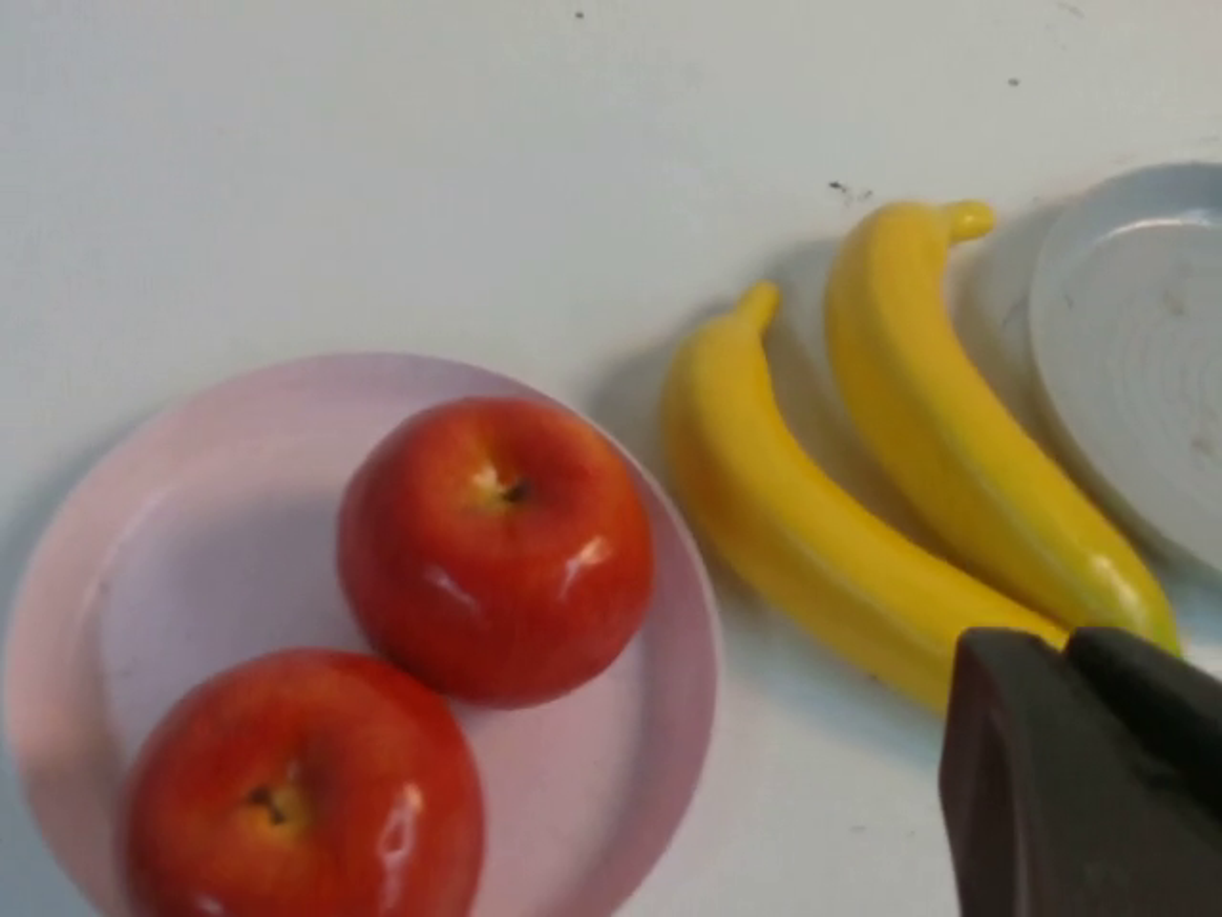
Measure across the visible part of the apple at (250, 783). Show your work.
Actual size ≈ 7.3 cm
Edge pixels: (126, 783), (478, 783)
Size in pixels = 478 − 126 = 352 px
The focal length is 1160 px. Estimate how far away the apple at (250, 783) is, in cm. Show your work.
Distance from the camera = focal length × actual size / size in pixels = 1160 × 7.3 / 352 = 24.1 cm
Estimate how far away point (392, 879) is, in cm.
23.4
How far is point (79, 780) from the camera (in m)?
0.298
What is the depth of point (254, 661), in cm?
25.7
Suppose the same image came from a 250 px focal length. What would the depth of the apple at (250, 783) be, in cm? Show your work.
Distance from the camera = focal length × actual size / size in pixels = 250 × 7.3 / 352 = 5.2 cm
